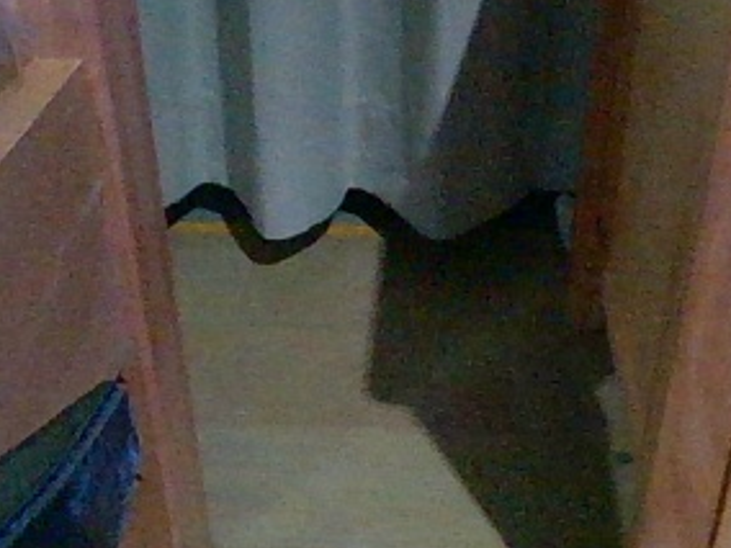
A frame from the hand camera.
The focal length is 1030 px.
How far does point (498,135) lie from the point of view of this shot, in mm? 941 mm from the camera.
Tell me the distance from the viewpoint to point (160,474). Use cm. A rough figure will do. 59 cm from the camera.
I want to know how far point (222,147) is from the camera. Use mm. Close to 1001 mm.
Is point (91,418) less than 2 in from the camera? No.
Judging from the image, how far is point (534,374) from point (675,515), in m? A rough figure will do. It comes to 0.33 m.
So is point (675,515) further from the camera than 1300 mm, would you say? No.
